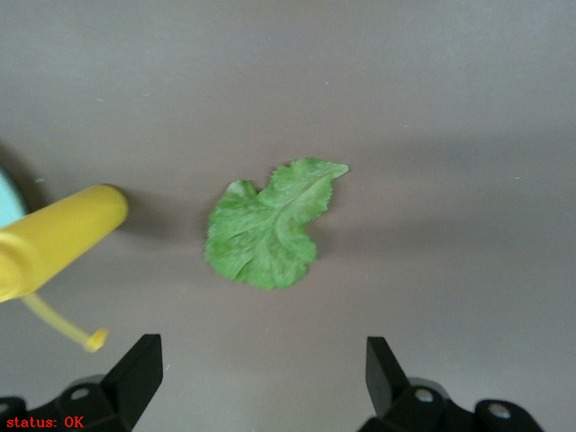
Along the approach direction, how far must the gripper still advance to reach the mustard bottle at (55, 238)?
8.9 centimetres

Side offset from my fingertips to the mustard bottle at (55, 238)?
left by 15.6 centimetres

